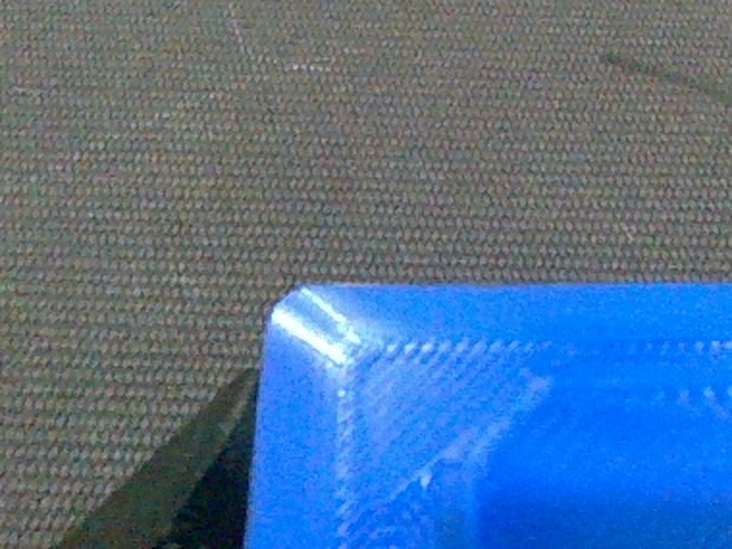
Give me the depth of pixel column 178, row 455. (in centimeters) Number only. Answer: 8
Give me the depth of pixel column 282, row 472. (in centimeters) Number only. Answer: 6
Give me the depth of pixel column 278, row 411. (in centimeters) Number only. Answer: 7
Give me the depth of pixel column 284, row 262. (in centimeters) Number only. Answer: 13
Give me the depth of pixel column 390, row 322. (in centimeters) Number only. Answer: 7
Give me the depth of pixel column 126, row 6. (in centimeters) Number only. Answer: 16
